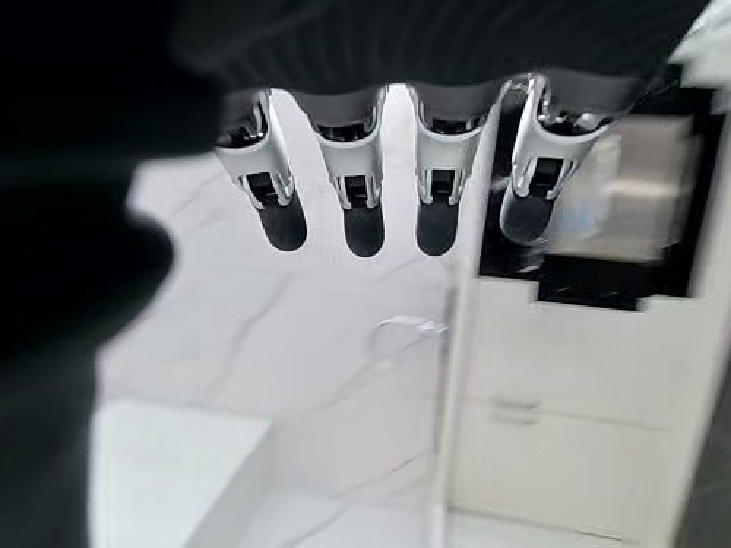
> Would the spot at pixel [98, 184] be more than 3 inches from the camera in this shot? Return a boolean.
False
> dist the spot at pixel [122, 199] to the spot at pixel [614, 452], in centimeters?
Around 129 centimeters.
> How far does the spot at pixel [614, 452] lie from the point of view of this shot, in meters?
Around 1.10 meters.
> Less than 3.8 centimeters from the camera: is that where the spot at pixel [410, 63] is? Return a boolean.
False
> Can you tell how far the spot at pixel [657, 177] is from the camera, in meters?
Around 0.95 meters.
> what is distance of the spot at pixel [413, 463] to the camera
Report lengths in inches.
Around 48 inches.
